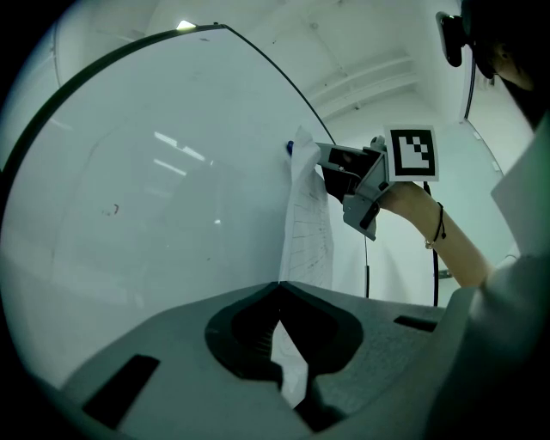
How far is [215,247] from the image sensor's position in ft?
0.326

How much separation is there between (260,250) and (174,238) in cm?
8.1

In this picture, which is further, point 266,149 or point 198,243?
point 266,149

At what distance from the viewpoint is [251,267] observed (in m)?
0.121

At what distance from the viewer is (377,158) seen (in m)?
0.130

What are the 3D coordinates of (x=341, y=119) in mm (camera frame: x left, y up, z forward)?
(-1158, 1758, 1819)

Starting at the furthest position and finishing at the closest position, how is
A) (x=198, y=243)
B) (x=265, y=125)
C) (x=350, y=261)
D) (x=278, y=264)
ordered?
(x=350, y=261) > (x=265, y=125) > (x=278, y=264) > (x=198, y=243)

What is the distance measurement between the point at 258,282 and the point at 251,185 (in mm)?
103

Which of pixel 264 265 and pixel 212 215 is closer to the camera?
pixel 212 215

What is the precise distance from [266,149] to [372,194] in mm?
150

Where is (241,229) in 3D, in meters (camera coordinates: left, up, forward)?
(0.032, -0.010, 0.120)

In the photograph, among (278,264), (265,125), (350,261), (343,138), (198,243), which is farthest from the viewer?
(343,138)

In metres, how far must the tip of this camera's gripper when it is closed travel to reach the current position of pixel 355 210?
0.134

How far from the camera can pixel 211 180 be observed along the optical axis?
10.5 centimetres

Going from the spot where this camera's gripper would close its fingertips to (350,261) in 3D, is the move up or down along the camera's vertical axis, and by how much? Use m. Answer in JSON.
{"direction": "down", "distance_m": 0.099}

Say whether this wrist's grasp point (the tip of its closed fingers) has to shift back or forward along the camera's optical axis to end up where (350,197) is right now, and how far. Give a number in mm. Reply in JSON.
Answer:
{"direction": "forward", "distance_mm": 54}

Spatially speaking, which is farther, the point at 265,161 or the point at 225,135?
the point at 265,161

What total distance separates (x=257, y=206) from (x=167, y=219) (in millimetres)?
86

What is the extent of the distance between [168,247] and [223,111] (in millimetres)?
154

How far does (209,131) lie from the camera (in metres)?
0.107

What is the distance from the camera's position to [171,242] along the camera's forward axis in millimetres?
76

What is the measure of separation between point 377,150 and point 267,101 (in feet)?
0.672

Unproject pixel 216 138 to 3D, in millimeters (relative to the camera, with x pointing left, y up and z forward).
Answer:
(60, 81, 112)

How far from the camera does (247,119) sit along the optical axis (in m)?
0.147

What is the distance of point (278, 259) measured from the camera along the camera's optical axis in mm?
149

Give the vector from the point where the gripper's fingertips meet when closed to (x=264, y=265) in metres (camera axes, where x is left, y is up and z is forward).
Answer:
(0.020, 0.004, 0.022)

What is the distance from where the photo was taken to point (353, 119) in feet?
5.505
